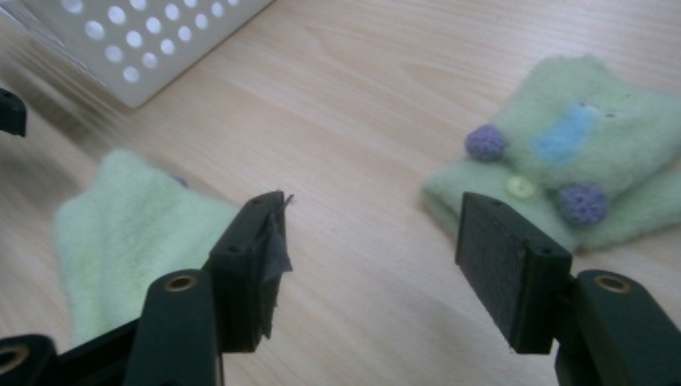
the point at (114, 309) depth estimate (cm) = 12.8
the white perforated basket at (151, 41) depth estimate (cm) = 21.9
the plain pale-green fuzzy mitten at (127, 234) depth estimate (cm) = 15.7
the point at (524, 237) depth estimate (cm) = 7.3
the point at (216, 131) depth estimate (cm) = 21.3
